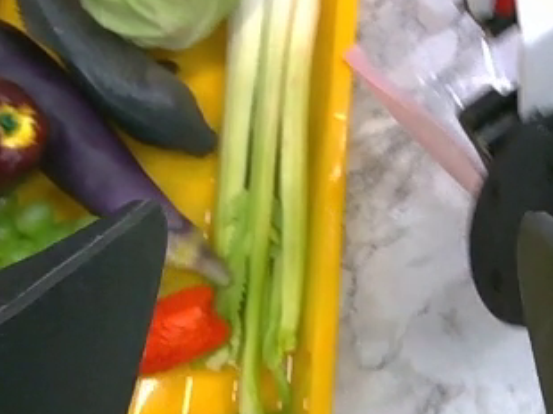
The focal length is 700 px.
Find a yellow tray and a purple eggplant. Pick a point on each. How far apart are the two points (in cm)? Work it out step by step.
Yellow tray: pixel (179, 409), depth ≈ 38.0 cm
Purple eggplant: pixel (88, 161), depth ≈ 37.3 cm
Gap in the image plane ≈ 14.3 cm
Depth gap = 38.0 − 37.3 = 0.7 cm
Total distance = √(gap in the image plane² + depth gap²) = √(14.3² + 0.7²) = 14.3 cm
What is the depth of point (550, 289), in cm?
12.3
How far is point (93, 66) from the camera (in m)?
0.38
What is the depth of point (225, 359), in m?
0.38
